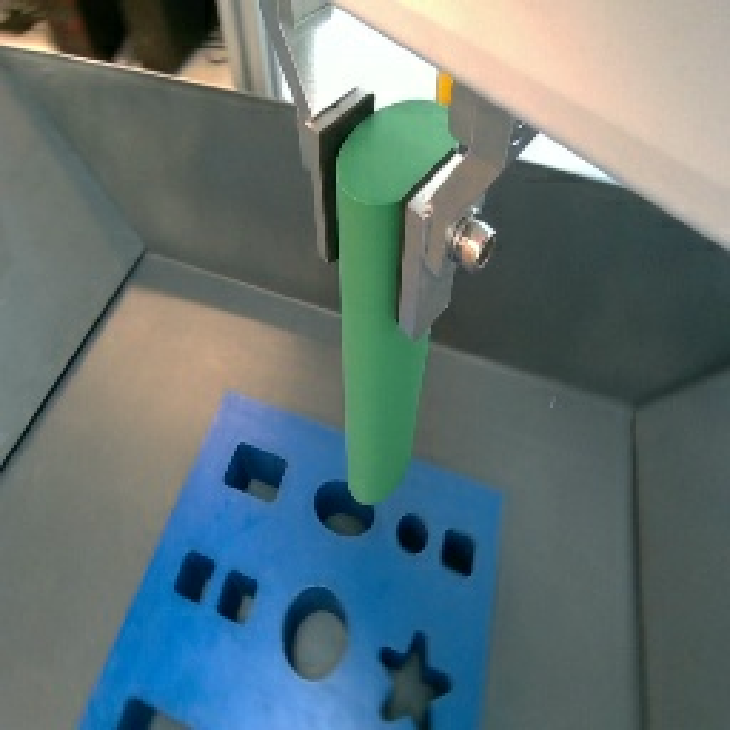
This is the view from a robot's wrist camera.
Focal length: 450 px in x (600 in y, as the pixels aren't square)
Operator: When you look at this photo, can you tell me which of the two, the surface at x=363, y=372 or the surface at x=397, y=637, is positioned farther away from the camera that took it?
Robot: the surface at x=397, y=637
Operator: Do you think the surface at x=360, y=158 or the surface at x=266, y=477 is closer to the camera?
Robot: the surface at x=360, y=158
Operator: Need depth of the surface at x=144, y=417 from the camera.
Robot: roughly 41.6 cm
